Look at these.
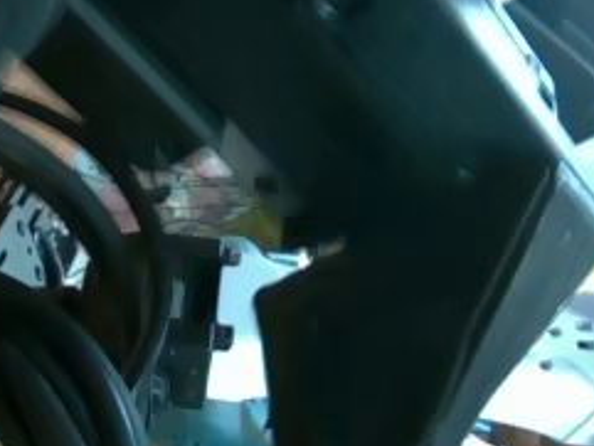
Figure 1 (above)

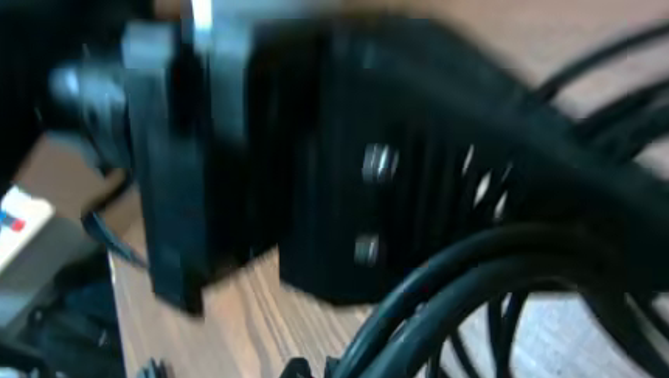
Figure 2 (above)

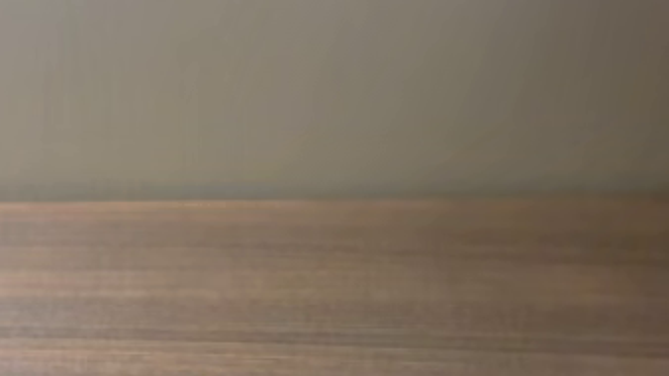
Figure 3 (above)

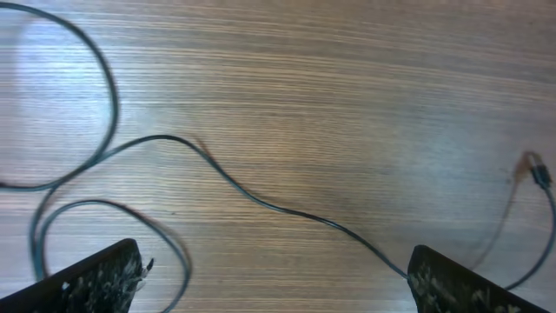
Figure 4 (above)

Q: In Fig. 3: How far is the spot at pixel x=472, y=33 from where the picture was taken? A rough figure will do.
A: Approximately 58 cm
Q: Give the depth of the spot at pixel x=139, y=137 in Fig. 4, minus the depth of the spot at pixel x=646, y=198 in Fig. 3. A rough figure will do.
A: -38 cm
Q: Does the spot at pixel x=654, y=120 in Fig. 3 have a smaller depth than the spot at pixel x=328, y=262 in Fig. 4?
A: No
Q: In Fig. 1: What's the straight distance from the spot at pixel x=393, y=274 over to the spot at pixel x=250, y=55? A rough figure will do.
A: Approximately 5 cm
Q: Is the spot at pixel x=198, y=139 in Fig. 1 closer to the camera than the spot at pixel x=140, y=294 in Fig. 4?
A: Yes
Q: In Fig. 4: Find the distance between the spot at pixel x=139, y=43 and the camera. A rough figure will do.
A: Approximately 23 cm
